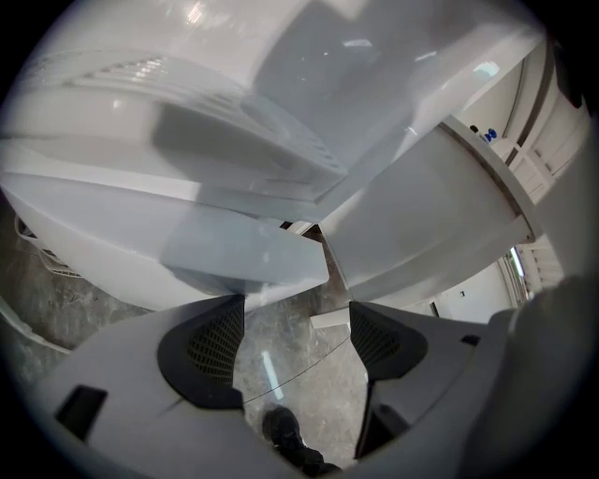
Input: Tell me how far into the scene the tall white panel @ x=422, y=216 sits, measured from the camera. I need it in cm. Round it. Number only.
Output: 32
Input: Quick one: depth of the surface at x=369, y=268? I need it in cm. Round it. Number only.
Output: 42
Input: What is the true 3D distance from the surface at x=272, y=336 to the surface at x=249, y=331? I need it in cm. Round it. Number only.
Output: 8
Input: Would you say the surface at x=272, y=336 or the surface at x=415, y=171 is farther from the camera?
Output: surface at x=272, y=336
Input: Find the distance between the surface at x=284, y=311 and the camera. I need it in cm. Round it. Number only.
Output: 49
Input: What's the distance to the surface at x=423, y=286 from the camera position? I need it in cm. Round it. Number only.
Output: 29
